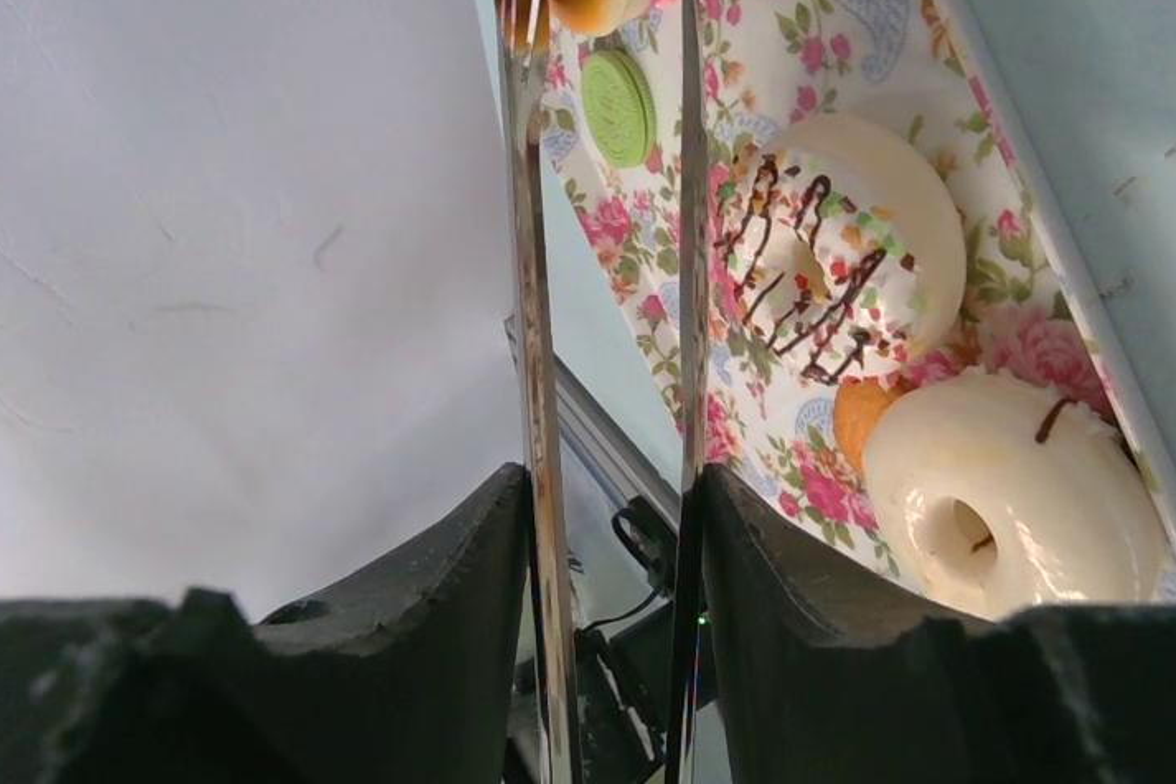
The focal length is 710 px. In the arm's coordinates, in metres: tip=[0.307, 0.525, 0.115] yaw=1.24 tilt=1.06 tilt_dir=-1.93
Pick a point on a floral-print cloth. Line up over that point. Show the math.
Floral-print cloth: at (812, 53)
Spot straight below the gripper: (862, 354)
Error right in the image ≈ -0.062 m
Error up in the image ≈ 0.042 m
Image right, in the arm's axes = (cos(yaw), sin(yaw)) = (cos(1.24), sin(1.24)) = (0.325, 0.946)
Image up, in the arm's axes = (-sin(yaw), cos(yaw)) = (-0.946, 0.325)
Move = error right × image right + error up × image up = -0.062 × (0.325, 0.946) + 0.042 × (-0.946, 0.325) = (-0.060, -0.045) m
New position = tip + move = (0.307, 0.525) + (-0.060, -0.045) = (0.247, 0.480) m
Length of the move = √((-0.060)² + (-0.045)²) = 0.075 m
Lined up before the move (within 0.02 m)? 0.075 ≥ 0.02, so no
